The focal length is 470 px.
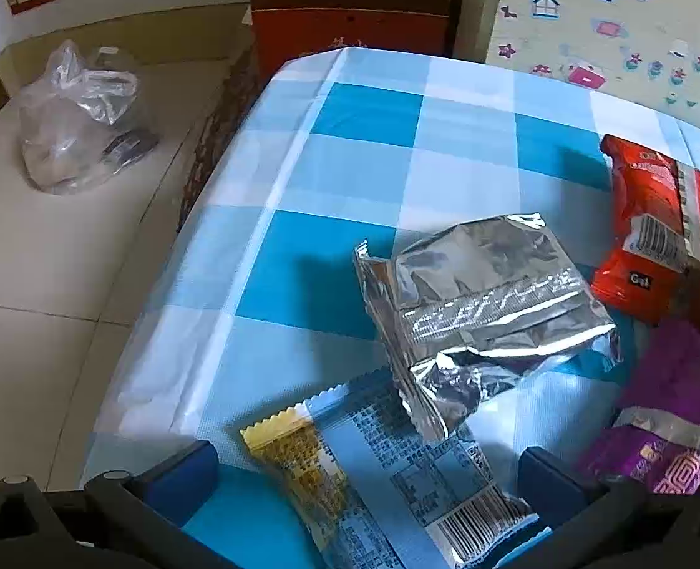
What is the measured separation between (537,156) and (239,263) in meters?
0.163

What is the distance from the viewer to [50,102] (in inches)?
19.06

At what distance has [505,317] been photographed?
14.3 centimetres

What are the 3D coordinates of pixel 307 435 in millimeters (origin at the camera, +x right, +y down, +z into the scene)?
(-14, 47, 141)

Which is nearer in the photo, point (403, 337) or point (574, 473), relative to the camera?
point (574, 473)

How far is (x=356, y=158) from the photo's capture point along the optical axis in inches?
8.88

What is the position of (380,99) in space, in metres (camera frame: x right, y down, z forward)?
(0.017, -0.108, 0.256)

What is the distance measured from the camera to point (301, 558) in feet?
0.414

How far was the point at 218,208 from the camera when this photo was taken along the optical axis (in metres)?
0.208

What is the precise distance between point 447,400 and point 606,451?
5.9cm

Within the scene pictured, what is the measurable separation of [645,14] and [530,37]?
3.25 inches

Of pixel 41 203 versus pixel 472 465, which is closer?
pixel 472 465

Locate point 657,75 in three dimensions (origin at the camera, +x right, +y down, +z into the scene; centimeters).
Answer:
(21.0, -15.4, 25.0)

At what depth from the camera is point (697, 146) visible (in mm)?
253

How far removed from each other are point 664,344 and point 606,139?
0.395 feet

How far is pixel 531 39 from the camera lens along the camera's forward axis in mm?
260

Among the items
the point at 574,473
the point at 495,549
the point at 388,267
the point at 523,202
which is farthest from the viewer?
the point at 523,202

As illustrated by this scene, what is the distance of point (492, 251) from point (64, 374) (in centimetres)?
49.2

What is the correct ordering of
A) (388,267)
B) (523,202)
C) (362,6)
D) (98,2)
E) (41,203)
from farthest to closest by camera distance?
(98,2)
(41,203)
(362,6)
(523,202)
(388,267)

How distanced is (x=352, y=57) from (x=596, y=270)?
20.8 cm

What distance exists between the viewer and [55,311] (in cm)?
50.0

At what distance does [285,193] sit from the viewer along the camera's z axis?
21.2cm

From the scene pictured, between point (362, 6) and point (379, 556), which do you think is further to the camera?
point (362, 6)
